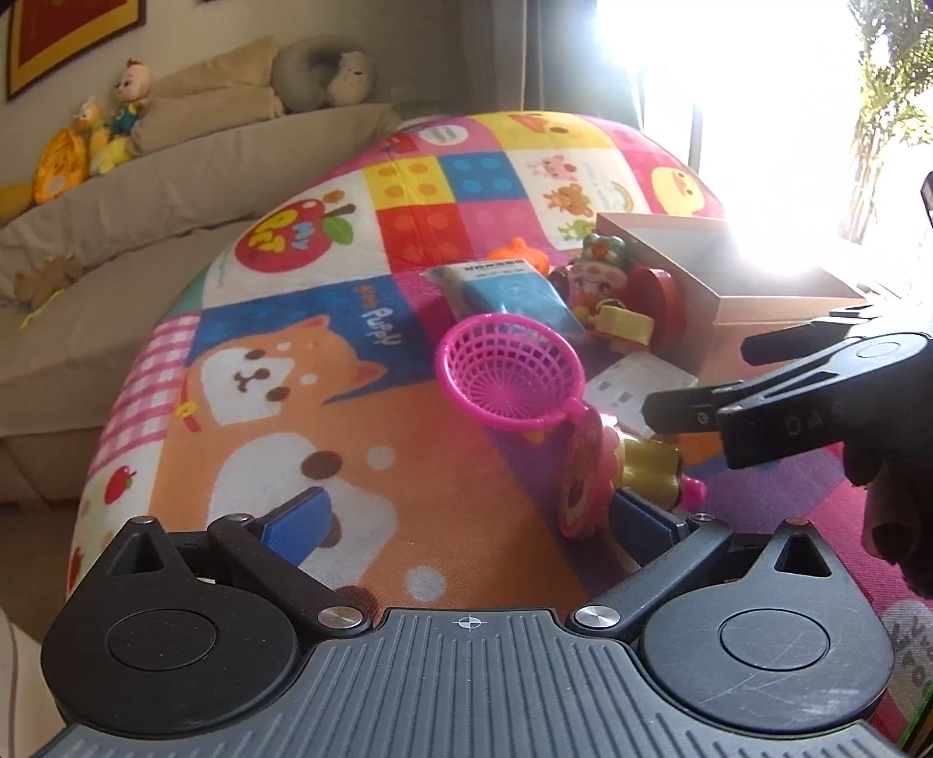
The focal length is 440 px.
After rotating the image 180 degrees, does the pink toy strainer appear to the left of the red round lid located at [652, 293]? -> No.
If you stood beside the camera facing the same way as the lens, which side is the red round lid on, left or right? -> Right.
